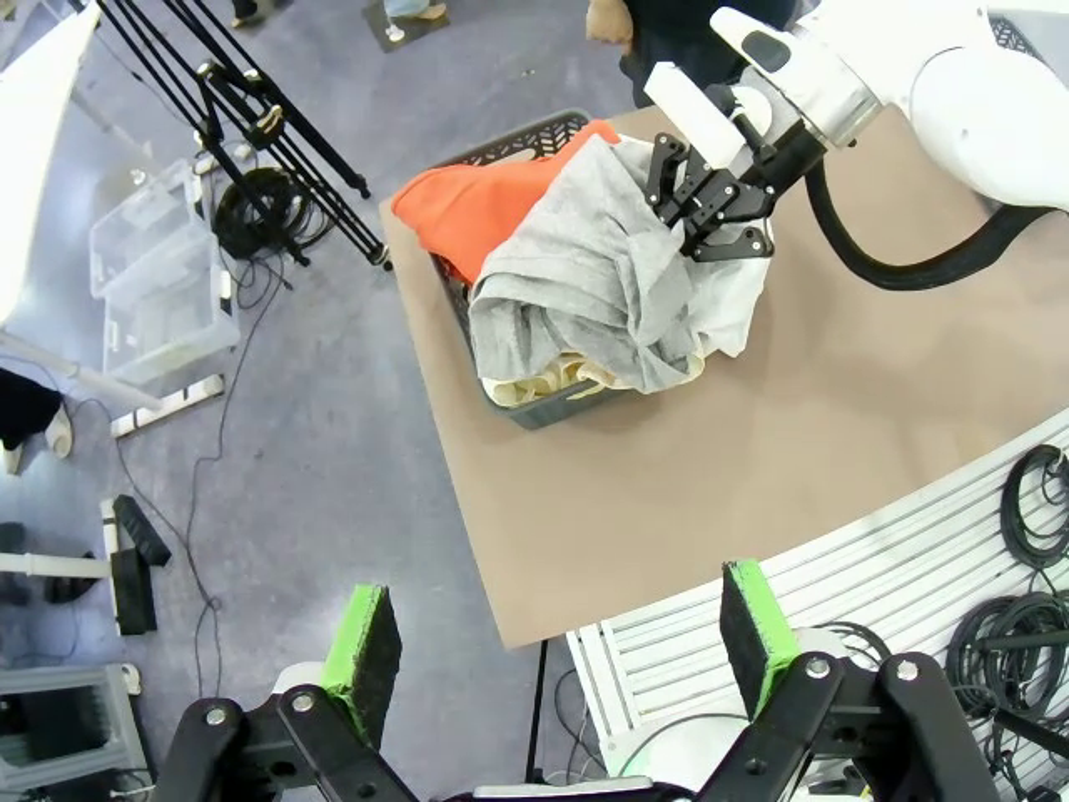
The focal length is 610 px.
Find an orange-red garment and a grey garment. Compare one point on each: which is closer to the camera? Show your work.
Orange-red garment: at (461, 208), depth ≈ 54.3 cm
Grey garment: at (588, 279), depth ≈ 47.7 cm
Compare the depths: 47.7 < 54.3
Answer: grey garment
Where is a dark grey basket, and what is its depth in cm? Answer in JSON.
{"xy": [543, 137], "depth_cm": 64.9}
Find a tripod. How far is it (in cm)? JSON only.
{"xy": [217, 92], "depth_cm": 104.9}
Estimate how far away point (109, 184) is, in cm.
214.9
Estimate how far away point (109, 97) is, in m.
2.334
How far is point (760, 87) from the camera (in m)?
0.339
